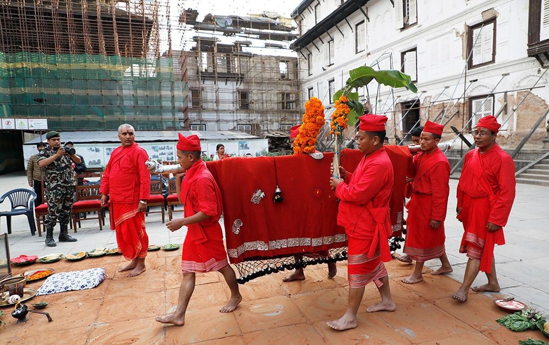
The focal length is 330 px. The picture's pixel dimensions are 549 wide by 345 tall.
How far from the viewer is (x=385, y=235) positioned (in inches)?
105

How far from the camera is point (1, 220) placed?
24.6ft

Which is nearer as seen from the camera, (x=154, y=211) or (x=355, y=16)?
(x=154, y=211)

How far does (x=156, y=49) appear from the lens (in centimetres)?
2155

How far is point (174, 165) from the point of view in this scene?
2885mm

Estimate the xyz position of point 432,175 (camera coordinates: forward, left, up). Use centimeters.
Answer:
(341, -165, -3)

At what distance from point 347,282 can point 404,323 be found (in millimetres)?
984

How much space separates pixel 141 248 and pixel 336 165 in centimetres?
275

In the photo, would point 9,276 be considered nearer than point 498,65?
Yes

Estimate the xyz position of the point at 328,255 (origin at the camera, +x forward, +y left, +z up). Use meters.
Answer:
(3.49, -0.57, -0.88)

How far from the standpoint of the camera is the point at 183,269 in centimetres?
288

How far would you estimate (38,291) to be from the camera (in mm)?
3592

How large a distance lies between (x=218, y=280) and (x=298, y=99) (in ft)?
85.7

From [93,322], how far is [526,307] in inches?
152

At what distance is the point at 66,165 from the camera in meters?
5.71

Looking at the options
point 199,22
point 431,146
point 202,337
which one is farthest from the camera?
point 199,22

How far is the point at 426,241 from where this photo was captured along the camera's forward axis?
350 centimetres

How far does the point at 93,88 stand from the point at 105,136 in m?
3.80

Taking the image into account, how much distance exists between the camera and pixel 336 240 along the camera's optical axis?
3.26 metres

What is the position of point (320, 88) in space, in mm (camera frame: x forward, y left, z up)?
(26719, -3747, 6911)

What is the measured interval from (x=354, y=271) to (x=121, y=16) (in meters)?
22.9

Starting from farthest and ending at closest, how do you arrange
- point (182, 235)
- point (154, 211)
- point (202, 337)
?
point (154, 211)
point (182, 235)
point (202, 337)
